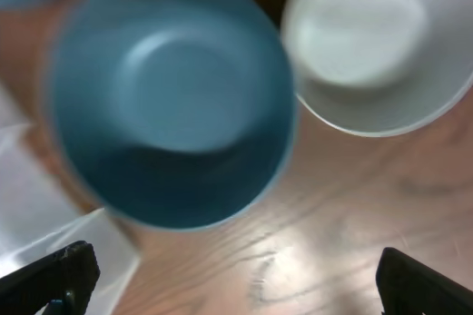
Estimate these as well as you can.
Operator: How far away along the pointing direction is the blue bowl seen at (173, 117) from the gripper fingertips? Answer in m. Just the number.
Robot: 0.173
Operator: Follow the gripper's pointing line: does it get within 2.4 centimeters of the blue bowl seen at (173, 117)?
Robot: nope
